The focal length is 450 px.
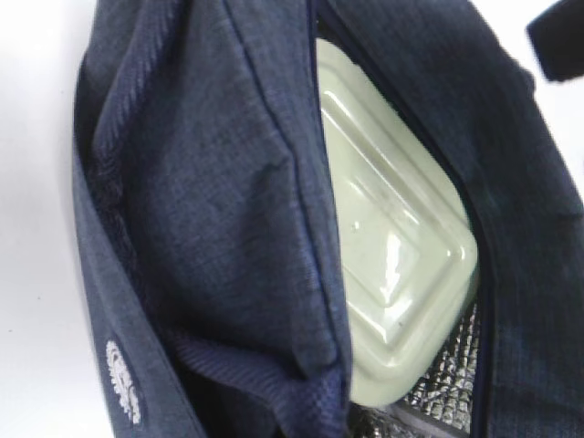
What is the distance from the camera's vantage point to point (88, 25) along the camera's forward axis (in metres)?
0.294

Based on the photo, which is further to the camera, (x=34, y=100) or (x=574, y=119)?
(x=574, y=119)

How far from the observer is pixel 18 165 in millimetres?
257

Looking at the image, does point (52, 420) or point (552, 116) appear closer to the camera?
point (52, 420)

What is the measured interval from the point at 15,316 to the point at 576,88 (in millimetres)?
507

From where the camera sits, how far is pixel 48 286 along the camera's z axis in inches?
9.65

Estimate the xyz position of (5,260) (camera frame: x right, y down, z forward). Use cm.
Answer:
(-15.3, 3.0, 24.2)

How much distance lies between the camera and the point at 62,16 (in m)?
0.290

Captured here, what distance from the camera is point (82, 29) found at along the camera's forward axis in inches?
11.48

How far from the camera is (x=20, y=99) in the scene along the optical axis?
267 millimetres

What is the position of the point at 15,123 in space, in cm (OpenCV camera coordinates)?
(-16.0, -4.7, 26.2)

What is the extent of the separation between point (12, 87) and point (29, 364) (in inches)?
6.24

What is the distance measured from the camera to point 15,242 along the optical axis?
0.246 m

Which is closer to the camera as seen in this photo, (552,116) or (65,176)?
(65,176)

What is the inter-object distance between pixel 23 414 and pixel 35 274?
7.0cm

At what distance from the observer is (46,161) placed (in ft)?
0.861

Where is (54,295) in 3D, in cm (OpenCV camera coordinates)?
(-12.9, 4.9, 24.5)

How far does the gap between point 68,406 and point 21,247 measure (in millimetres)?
88

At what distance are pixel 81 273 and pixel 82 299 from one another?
0.015 meters

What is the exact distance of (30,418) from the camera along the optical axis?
0.226 meters

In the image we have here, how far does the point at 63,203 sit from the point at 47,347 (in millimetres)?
78
